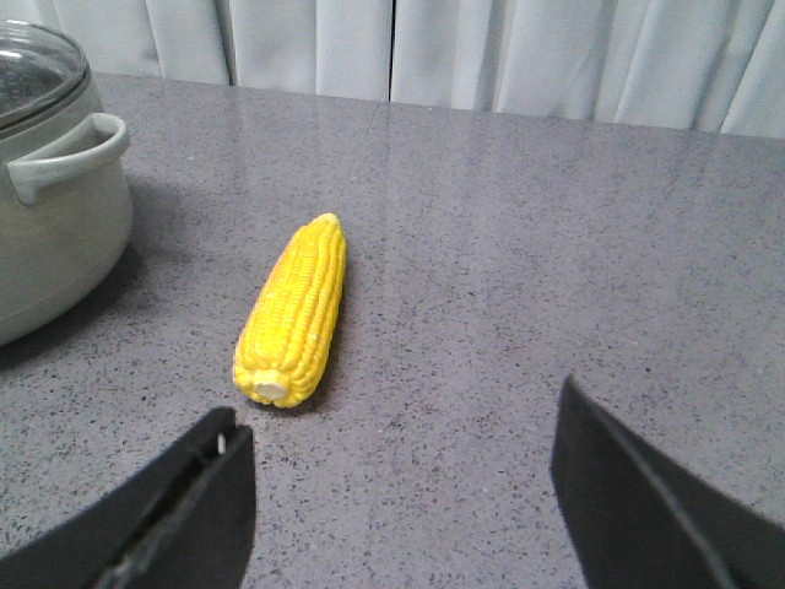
* **distance, fingertips to the yellow corn located at x=282, y=350:** 21.4 cm.
* **the pot located at x=66, y=214 side-to-side offset:** Left by 19.0 cm.
* **fingertips to the pot located at x=66, y=214 along approach axis:** 24.3 cm.
